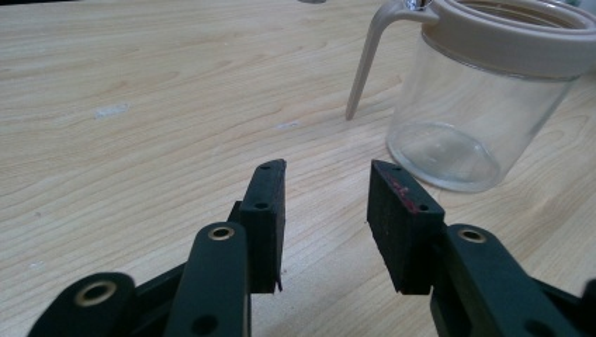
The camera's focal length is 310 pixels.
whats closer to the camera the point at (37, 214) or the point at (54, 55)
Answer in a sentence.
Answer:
The nearer one is the point at (37, 214).
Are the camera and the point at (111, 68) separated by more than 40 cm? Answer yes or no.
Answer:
no
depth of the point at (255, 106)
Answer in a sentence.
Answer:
The point at (255, 106) sits about 23.6 cm away.
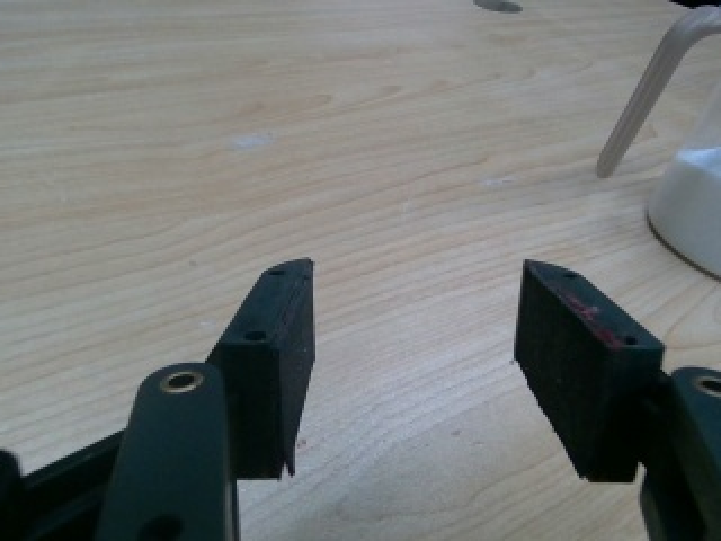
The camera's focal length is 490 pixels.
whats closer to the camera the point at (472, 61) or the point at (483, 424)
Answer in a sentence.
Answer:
The nearer one is the point at (483, 424).
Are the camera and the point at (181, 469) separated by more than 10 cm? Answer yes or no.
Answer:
no
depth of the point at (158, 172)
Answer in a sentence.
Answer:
The point at (158, 172) sits about 22.4 cm away.
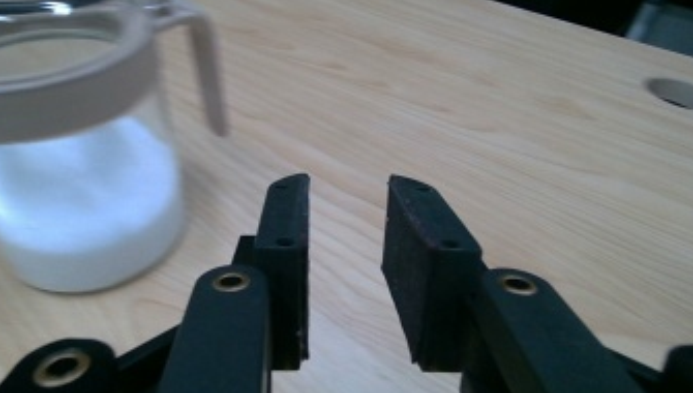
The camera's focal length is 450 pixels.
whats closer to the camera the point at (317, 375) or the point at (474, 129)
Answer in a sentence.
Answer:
The nearer one is the point at (317, 375).
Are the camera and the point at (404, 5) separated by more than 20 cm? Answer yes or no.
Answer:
yes
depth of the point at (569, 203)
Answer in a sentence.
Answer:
The point at (569, 203) sits about 24.7 cm away.
